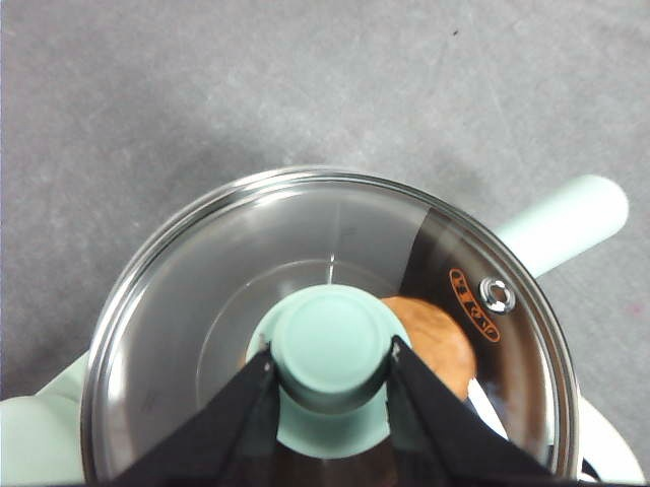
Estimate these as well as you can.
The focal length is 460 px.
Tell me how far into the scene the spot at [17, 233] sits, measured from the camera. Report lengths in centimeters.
32.0
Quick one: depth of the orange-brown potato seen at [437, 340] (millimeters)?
171
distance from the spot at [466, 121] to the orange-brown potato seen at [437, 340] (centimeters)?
24.2
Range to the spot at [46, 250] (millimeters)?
316
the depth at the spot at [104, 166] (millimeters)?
339
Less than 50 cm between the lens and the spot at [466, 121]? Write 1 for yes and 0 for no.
1
